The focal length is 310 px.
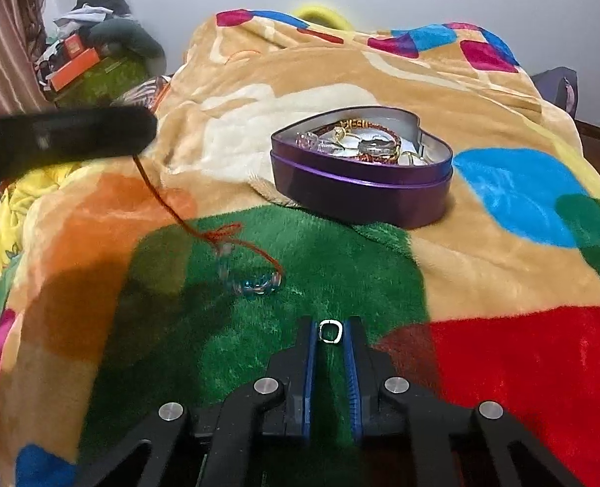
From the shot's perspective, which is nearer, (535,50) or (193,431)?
(193,431)

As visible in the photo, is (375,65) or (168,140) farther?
(375,65)

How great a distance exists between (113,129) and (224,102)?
261 mm

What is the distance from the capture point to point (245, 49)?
527 millimetres

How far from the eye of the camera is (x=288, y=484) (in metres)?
0.080

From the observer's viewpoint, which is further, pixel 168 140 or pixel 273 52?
pixel 273 52

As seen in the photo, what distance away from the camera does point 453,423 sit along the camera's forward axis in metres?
0.059

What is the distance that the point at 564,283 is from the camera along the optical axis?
0.102 m

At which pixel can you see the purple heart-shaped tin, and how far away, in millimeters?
(361, 187), 138 millimeters

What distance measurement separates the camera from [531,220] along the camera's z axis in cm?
13.4

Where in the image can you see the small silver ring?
[330,332]

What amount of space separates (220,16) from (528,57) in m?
1.312

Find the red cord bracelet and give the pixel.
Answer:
[214,234]

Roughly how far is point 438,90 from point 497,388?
277 millimetres

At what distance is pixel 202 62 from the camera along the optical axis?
1.758 ft

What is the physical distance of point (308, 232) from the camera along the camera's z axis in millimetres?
160

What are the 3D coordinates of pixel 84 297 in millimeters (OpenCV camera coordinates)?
(-115, 28, 131)

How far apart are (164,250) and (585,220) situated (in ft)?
0.853

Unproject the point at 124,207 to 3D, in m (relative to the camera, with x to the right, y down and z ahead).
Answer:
(-0.125, -0.026, 0.192)

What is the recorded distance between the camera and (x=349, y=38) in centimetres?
60.1
